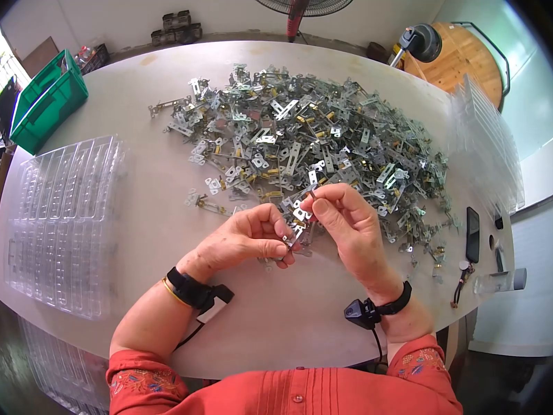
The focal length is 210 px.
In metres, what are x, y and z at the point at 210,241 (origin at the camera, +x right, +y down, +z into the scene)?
(-0.091, 0.047, 0.282)

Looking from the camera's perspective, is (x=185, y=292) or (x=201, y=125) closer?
(x=185, y=292)

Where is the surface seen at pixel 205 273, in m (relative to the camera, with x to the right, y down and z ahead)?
(-0.102, 0.095, 0.285)

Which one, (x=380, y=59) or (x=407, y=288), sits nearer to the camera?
(x=407, y=288)

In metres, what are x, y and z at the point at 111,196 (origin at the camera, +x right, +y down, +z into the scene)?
(-0.296, -0.023, 0.299)

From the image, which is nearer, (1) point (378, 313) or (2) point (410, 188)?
(1) point (378, 313)

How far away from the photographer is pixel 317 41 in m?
1.843

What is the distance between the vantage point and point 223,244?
10.65 inches

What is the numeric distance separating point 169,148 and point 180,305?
12.34 inches

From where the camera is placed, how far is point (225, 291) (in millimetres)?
305

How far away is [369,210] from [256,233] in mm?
162

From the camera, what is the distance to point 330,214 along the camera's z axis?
0.773 feet

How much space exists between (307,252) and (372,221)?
159mm

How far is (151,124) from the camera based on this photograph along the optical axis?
41.4 cm

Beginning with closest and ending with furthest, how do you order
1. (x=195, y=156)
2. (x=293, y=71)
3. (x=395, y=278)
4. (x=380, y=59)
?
(x=395, y=278) → (x=195, y=156) → (x=293, y=71) → (x=380, y=59)

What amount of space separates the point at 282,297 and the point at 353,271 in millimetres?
147

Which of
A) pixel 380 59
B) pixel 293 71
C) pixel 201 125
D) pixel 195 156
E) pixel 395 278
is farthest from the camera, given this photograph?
pixel 380 59

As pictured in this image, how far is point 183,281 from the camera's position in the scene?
0.271m

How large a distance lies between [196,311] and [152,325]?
0.246 feet

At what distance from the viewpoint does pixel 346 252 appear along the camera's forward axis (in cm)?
22.7

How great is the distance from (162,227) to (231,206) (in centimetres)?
13.7

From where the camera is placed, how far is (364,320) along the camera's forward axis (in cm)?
27.9

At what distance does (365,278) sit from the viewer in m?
0.240
